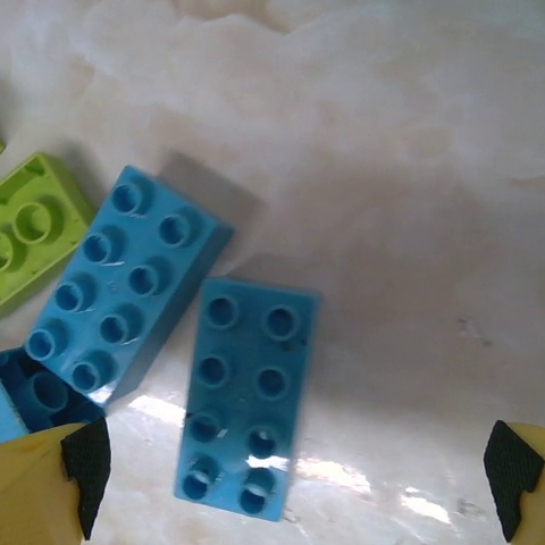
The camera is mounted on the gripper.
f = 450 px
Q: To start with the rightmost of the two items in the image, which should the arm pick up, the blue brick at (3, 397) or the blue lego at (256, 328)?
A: the blue lego
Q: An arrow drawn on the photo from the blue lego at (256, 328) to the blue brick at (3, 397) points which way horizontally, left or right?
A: left
